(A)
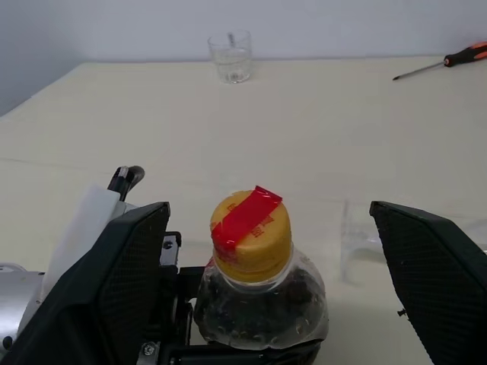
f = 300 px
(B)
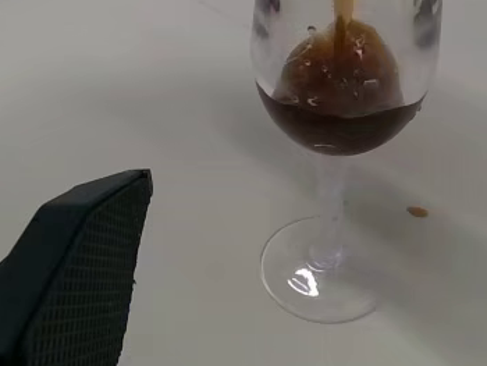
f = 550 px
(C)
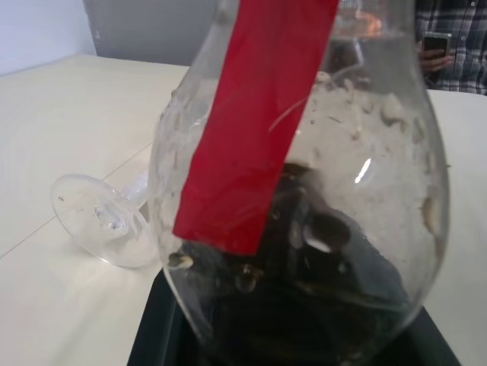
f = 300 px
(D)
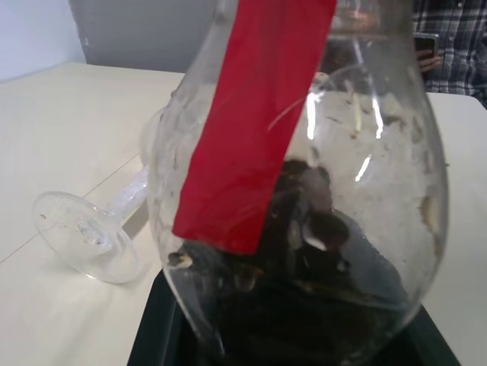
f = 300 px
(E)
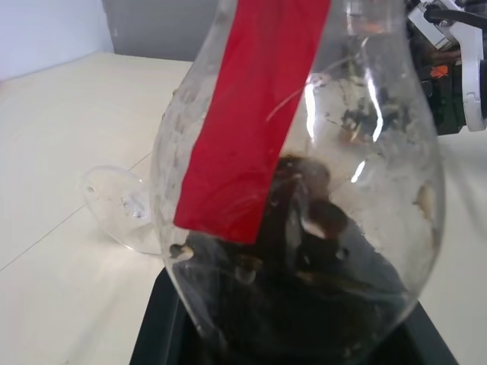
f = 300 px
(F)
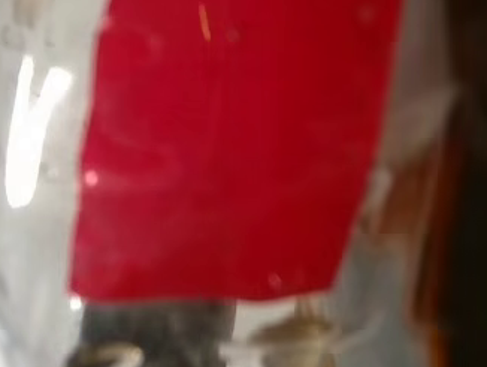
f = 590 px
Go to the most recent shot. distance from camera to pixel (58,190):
0.14 m
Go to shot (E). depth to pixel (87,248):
0.23 m
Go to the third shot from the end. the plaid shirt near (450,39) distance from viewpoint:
0.80 m
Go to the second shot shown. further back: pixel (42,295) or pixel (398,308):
pixel (398,308)
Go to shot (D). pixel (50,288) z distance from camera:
0.21 m
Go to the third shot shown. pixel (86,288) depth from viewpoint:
0.20 m
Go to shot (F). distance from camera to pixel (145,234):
0.09 m
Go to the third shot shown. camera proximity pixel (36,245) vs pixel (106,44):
pixel (36,245)
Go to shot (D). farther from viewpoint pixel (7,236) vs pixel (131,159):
pixel (131,159)
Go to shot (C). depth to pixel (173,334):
0.06 m
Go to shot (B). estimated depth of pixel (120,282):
0.09 m
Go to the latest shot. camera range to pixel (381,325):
0.10 m
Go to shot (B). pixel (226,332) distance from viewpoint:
0.28 m
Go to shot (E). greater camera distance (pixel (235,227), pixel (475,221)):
pixel (475,221)
